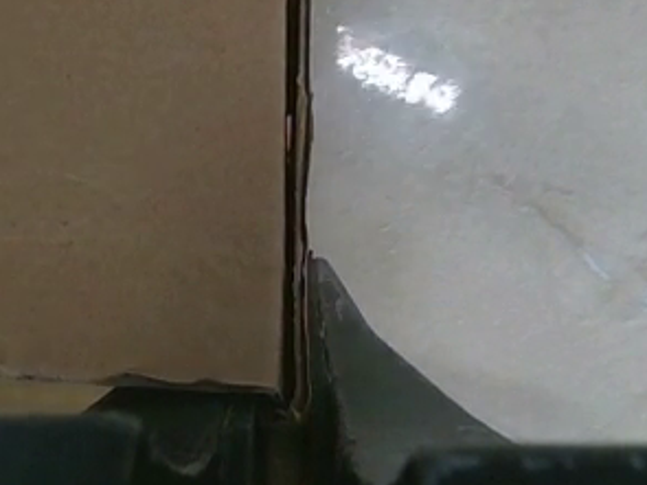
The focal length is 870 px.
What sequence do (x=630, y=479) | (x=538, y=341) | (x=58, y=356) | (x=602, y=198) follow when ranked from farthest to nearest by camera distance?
(x=538, y=341), (x=602, y=198), (x=58, y=356), (x=630, y=479)

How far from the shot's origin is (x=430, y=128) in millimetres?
189

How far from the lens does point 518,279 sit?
21.6 centimetres

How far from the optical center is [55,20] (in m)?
0.102

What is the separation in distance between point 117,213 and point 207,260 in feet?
0.037

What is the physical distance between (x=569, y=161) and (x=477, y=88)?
0.030 metres

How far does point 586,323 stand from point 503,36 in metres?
0.085

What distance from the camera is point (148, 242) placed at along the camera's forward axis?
0.092 metres

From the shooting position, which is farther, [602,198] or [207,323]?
[602,198]

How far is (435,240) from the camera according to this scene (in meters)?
0.207

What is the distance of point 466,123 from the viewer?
18.9 centimetres

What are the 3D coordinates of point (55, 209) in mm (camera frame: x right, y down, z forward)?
(-29, -4, 92)

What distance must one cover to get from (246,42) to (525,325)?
0.145 metres

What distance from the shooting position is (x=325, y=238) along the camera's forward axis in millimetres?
204

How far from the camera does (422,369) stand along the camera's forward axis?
9.2cm

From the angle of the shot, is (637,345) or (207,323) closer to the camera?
(207,323)

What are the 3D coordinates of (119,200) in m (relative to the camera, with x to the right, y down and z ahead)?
(-0.022, -0.005, 0.093)

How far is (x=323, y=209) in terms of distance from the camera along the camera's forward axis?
0.199 metres

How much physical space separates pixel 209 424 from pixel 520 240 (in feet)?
0.475

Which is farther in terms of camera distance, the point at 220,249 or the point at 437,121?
the point at 437,121

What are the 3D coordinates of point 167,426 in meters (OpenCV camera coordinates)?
(-0.013, 0.016, 0.075)

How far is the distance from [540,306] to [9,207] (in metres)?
0.158

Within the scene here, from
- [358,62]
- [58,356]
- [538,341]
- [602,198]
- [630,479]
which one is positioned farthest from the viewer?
[538,341]
